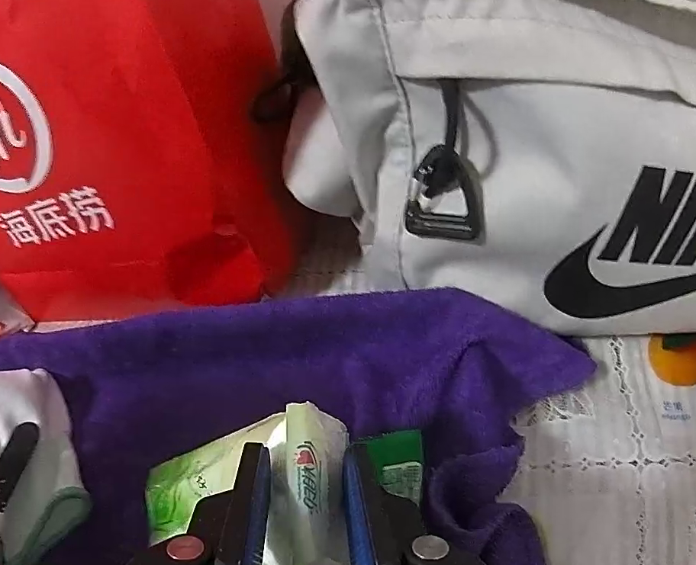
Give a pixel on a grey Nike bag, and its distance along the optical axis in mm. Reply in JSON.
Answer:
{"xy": [599, 141], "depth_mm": 151}

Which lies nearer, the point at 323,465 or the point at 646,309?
the point at 323,465

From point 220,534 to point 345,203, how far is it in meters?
0.18

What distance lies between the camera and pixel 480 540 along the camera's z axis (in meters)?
0.12

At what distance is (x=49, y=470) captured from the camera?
0.19 m

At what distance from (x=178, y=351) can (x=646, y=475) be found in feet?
0.77

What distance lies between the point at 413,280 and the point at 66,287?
0.717ft

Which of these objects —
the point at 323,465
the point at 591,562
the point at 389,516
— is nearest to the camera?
the point at 389,516

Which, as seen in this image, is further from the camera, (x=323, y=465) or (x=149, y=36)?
(x=149, y=36)

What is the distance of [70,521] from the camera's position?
17.4 centimetres

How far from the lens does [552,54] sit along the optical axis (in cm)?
14.5

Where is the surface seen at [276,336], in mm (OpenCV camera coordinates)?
(-34, 26, 220)

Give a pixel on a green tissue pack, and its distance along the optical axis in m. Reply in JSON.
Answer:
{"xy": [306, 467], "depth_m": 0.115}

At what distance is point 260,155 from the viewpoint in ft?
0.79

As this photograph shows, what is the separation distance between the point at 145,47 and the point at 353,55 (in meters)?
0.08

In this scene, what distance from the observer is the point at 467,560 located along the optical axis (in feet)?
0.23

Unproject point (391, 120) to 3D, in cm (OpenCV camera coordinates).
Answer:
(1.9, -6.8, 18.9)

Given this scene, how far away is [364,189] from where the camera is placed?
21.5cm

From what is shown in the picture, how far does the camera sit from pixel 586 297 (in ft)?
0.61
